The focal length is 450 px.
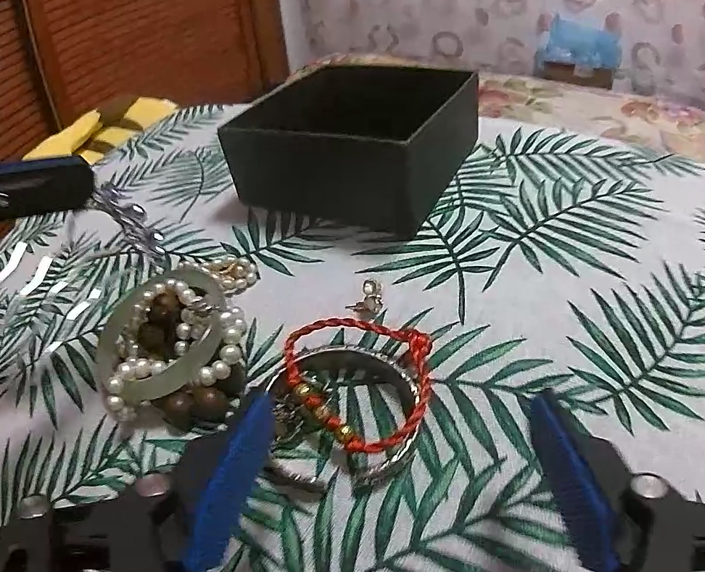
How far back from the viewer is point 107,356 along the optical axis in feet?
0.61

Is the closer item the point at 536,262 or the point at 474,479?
the point at 474,479

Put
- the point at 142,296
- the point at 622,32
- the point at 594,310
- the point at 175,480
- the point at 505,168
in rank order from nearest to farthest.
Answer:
the point at 175,480 → the point at 594,310 → the point at 142,296 → the point at 505,168 → the point at 622,32

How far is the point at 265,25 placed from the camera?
1384 millimetres

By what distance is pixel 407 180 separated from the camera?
0.22 metres

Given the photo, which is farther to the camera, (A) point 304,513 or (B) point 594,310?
(B) point 594,310

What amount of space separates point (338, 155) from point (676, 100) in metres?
2.07

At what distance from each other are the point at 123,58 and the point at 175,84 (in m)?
0.20

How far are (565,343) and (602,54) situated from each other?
1.94 meters

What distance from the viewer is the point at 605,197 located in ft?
0.80

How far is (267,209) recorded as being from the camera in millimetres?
285

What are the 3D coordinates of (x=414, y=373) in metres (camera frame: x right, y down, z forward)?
(0.025, 0.035, 0.176)

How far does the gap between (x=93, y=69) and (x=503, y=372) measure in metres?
1.06

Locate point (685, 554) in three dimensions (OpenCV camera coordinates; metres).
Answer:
(0.052, 0.044, 0.046)

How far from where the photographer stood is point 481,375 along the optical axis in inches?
6.71

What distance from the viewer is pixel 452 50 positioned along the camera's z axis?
6.236ft

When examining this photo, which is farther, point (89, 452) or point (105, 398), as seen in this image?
point (105, 398)

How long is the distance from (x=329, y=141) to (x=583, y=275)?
0.477 feet

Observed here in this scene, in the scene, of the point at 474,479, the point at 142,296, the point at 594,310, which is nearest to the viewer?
the point at 474,479

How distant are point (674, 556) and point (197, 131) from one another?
478mm

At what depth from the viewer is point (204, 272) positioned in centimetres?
21.1

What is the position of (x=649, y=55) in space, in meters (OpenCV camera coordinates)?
(1.280, -1.033, 1.453)

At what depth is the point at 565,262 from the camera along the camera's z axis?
209 millimetres
